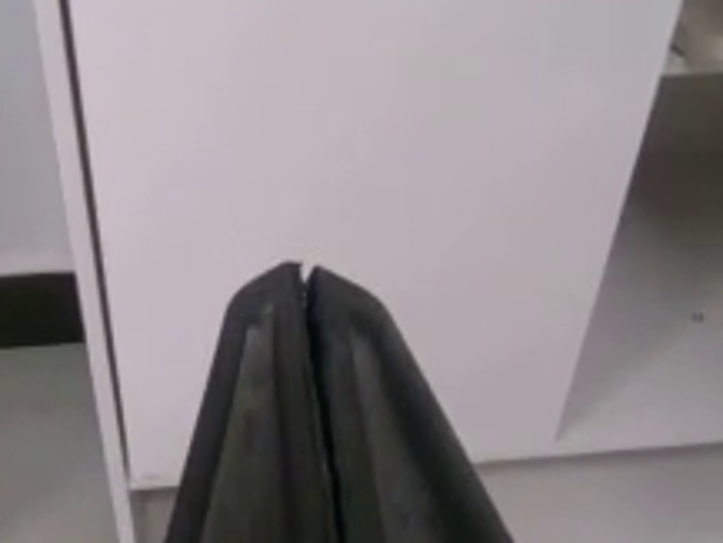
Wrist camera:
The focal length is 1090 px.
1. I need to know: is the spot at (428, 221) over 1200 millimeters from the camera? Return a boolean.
false
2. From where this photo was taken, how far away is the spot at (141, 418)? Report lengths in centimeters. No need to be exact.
approx. 58 centimeters
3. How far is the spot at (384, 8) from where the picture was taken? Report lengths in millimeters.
approx. 445 millimeters
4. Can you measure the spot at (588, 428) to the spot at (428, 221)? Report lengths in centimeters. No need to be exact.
approx. 22 centimeters
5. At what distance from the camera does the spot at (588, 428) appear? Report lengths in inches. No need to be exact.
approx. 27 inches
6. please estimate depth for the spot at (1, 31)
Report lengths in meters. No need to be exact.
approx. 0.72 meters
